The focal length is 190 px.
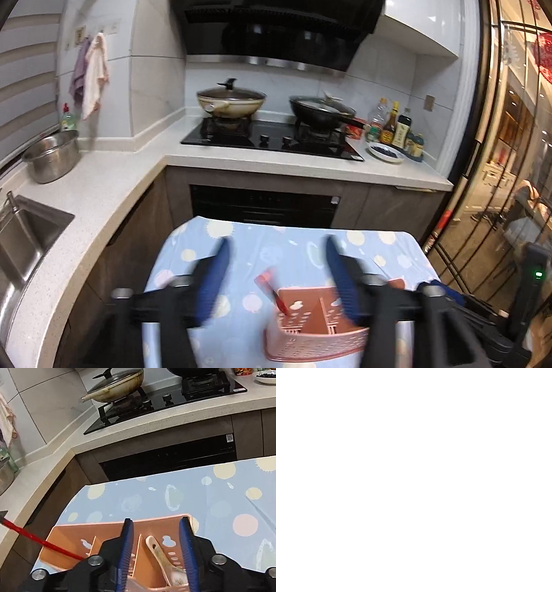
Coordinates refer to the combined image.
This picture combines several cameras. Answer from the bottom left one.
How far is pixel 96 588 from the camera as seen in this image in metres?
0.06

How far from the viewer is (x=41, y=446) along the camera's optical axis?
86.8 cm

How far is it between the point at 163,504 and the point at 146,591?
0.24 meters

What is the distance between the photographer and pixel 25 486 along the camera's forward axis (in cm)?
69.4

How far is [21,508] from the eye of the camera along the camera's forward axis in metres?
0.54

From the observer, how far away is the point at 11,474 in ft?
2.76

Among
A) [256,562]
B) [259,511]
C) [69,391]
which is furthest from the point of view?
[69,391]

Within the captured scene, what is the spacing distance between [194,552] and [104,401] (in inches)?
37.32

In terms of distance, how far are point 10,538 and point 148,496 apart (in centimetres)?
45.0

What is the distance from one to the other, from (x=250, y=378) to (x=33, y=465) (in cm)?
118.0

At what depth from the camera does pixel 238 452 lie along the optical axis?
26.70 inches

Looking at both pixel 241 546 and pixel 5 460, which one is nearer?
pixel 241 546

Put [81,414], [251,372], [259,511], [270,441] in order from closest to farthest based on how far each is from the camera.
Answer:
1. [259,511]
2. [270,441]
3. [251,372]
4. [81,414]

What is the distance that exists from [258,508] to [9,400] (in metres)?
1.06

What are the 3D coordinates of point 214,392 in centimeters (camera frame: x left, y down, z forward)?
(-30.9, -36.1, 67.8)

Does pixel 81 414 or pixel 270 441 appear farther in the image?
pixel 81 414

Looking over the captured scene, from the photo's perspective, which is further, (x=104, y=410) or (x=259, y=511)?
(x=104, y=410)

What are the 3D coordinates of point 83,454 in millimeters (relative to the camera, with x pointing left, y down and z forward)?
(249, -114, 837)

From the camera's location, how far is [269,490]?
0.31 metres

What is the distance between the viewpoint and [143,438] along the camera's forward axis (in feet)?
2.39

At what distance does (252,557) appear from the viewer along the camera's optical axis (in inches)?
9.27

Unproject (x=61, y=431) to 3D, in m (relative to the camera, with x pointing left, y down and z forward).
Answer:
(0.422, -0.265, 0.964)

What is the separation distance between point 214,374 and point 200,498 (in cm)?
69.5
